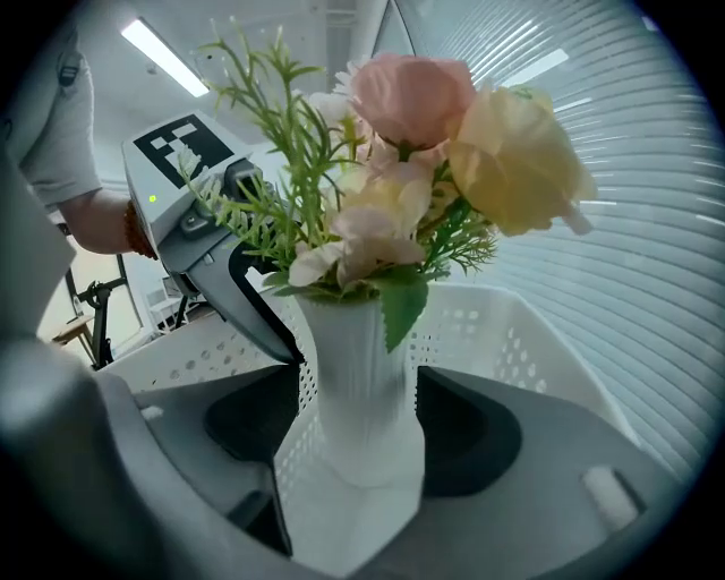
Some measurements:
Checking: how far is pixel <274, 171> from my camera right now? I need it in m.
It's 2.093 m away.
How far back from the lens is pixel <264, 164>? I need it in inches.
It's roughly 80.2 in from the lens.
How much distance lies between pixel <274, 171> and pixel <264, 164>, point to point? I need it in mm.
214 mm or so.
